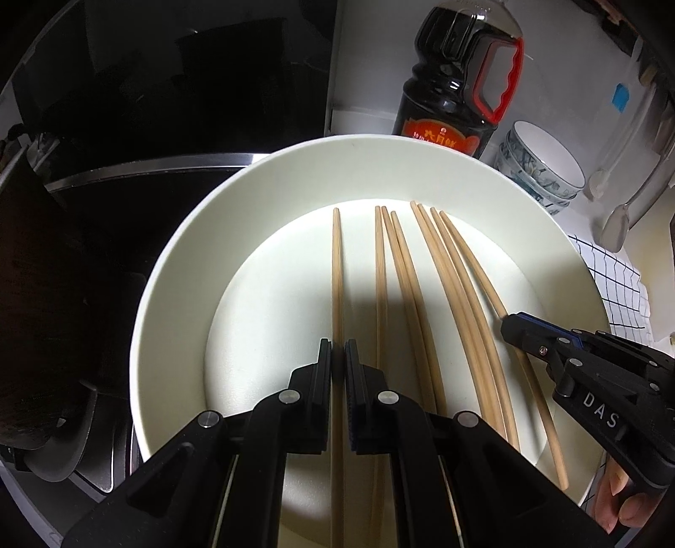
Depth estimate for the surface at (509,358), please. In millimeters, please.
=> 146 mm.
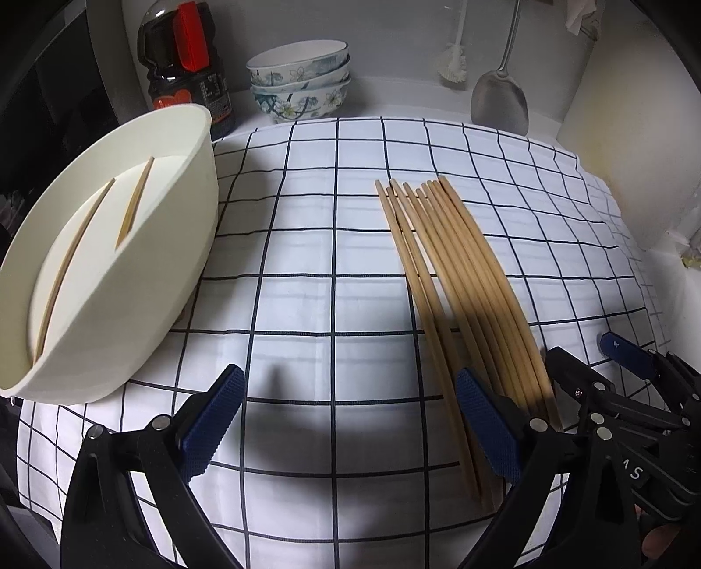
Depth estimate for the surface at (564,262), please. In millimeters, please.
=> 181 mm.
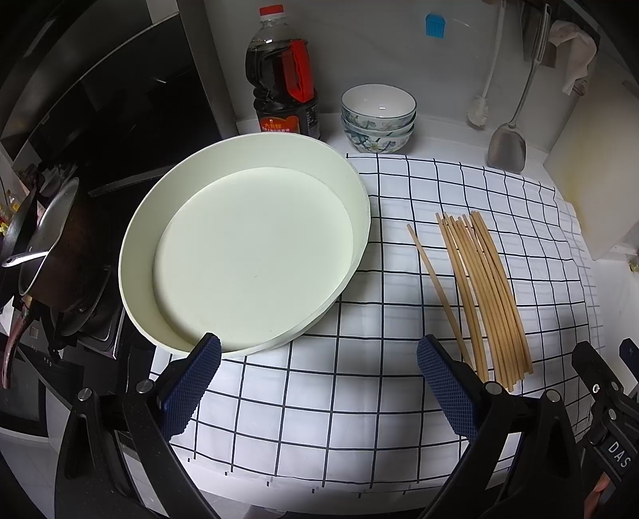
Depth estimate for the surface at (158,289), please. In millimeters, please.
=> 255 mm.
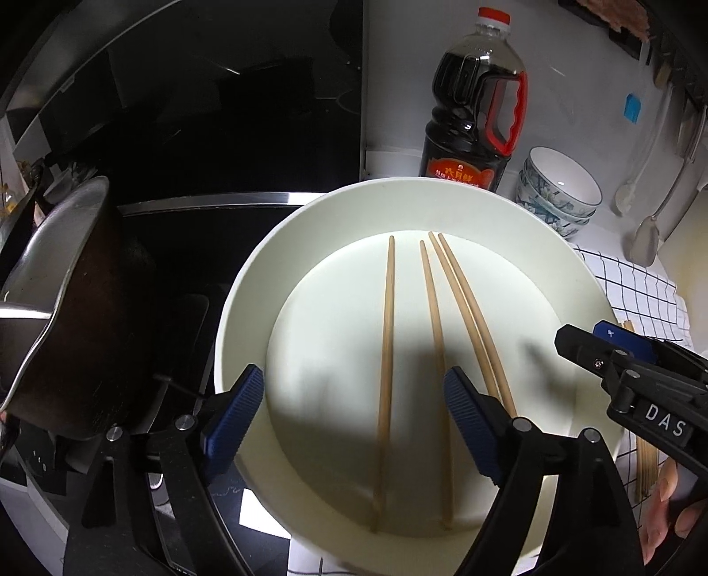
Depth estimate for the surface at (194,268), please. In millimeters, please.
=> 265 mm.
